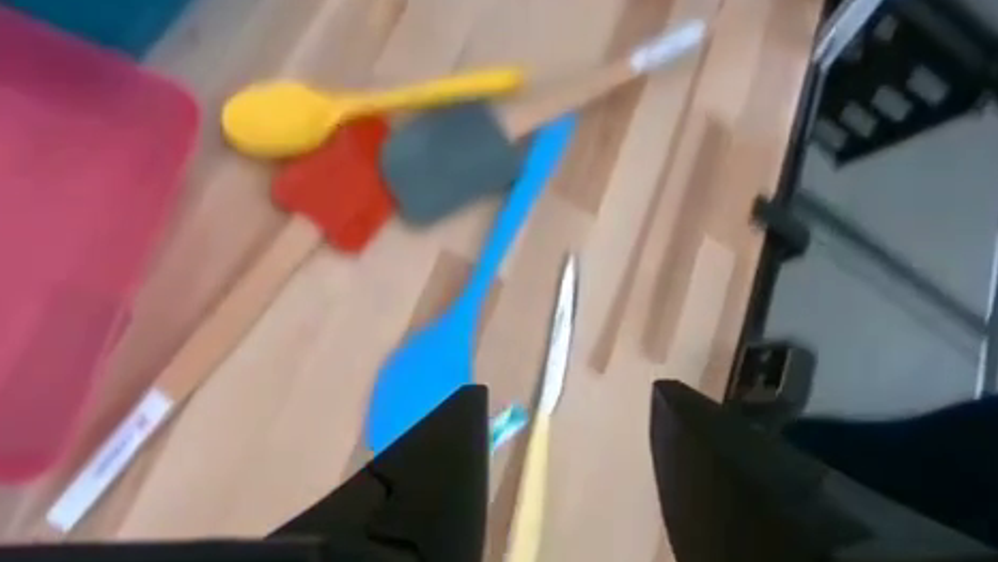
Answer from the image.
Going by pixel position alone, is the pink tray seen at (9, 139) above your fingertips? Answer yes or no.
Yes.
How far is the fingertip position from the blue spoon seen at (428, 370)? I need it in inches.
About 12.1 in.
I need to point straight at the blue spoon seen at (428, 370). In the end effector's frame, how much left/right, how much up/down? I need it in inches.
Shift 2.5 in to the left and 5.0 in down.
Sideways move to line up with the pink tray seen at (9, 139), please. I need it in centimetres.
Best guess: 26.5 cm to the left.
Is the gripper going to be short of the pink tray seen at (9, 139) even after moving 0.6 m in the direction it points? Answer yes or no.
No.
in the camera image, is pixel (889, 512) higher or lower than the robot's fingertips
Pixel (889, 512) is lower in the camera image.
